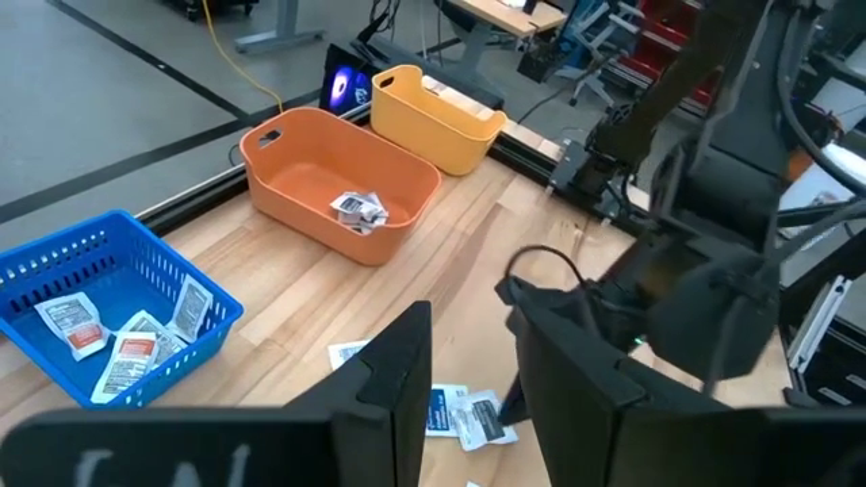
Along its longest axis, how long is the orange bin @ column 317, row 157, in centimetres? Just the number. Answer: 21.8
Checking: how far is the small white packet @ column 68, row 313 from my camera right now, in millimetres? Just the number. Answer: 346
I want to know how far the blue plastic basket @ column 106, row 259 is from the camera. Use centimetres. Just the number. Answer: 37.4
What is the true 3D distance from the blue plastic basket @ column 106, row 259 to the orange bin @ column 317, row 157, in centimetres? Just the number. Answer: 26.8
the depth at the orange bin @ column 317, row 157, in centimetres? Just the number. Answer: 57.1
